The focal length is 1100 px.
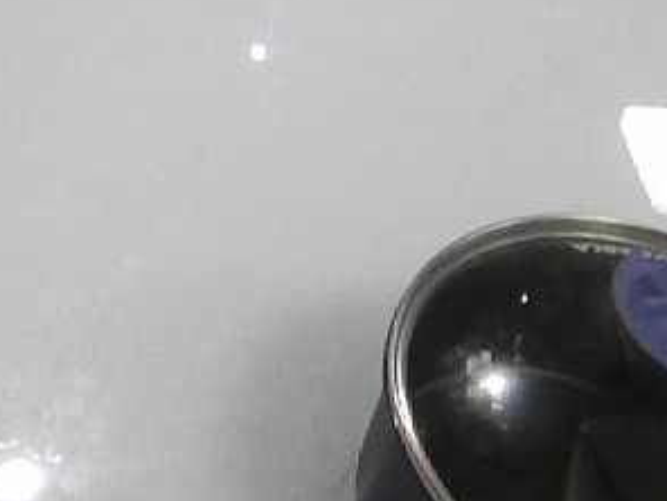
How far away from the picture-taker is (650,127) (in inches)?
24.30

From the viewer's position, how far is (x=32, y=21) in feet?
1.921

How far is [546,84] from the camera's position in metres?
0.628

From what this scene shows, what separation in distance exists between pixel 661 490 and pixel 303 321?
1.245ft

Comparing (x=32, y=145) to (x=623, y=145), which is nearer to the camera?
(x=32, y=145)

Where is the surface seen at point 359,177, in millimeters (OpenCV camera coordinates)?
(13, -36, 547)

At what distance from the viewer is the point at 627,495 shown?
0.098 m

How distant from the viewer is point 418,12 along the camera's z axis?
0.655 m

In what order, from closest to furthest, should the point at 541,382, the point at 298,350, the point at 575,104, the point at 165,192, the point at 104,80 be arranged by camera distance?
the point at 541,382 → the point at 298,350 → the point at 165,192 → the point at 104,80 → the point at 575,104

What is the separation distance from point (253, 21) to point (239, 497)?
0.994 ft

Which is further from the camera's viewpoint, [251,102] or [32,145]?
[251,102]

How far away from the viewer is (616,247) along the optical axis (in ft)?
1.358

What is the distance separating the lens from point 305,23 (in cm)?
62.7

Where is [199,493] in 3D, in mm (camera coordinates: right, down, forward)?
(-50, 90, 412)

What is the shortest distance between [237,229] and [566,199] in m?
0.171

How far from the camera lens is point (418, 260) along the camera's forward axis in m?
0.514

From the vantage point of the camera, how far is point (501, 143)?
1.920ft

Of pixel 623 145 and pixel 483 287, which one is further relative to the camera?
pixel 623 145

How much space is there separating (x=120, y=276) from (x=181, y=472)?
0.101 m

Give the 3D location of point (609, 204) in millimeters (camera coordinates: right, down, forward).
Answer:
(138, -23, 567)

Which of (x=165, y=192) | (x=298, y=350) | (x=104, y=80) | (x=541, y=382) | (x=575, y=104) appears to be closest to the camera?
(x=541, y=382)

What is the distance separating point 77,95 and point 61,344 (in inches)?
6.22

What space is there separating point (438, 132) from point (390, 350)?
0.244 meters
